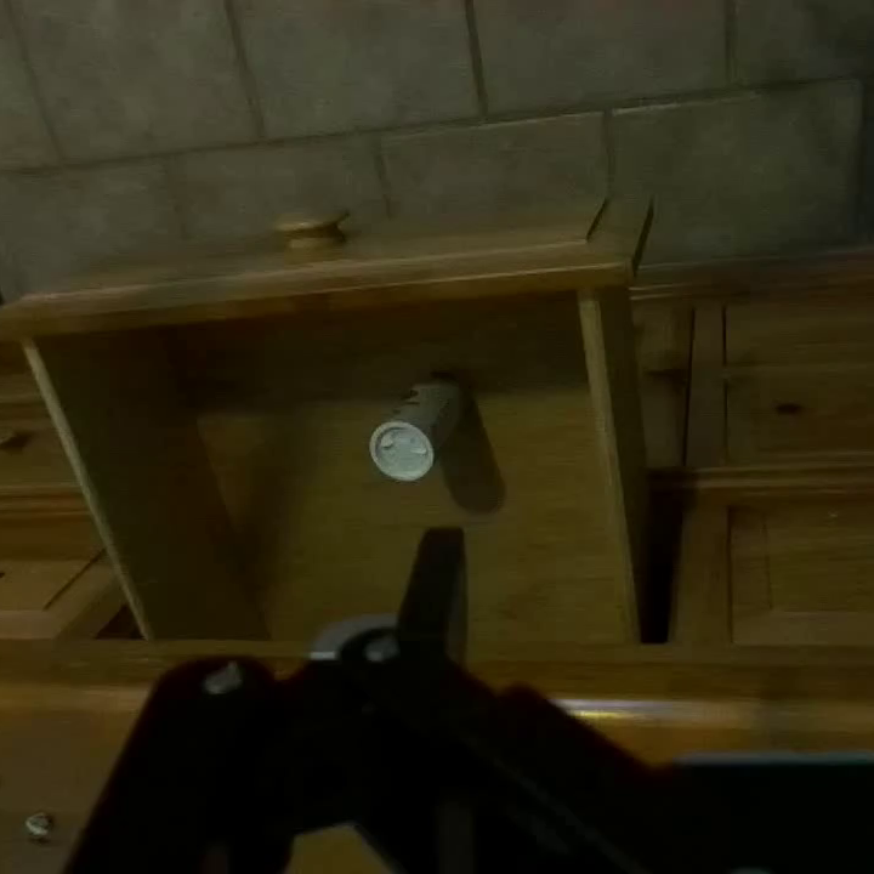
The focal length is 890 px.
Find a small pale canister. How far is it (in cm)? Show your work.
Position in the image: (414, 432)
Endpoints: (383, 471), (458, 387)
Apparent size = √((458 − 383)² + (471 − 387)²) = 113 px
Physical size ≈ 7.3 cm
Distance from the camera = focal length × physical size ÷ apparent size = 890 × 7.3 ÷ 113 = 57.5 cm
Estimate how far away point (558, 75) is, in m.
1.068
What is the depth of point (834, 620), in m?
0.499
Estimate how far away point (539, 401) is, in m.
0.597
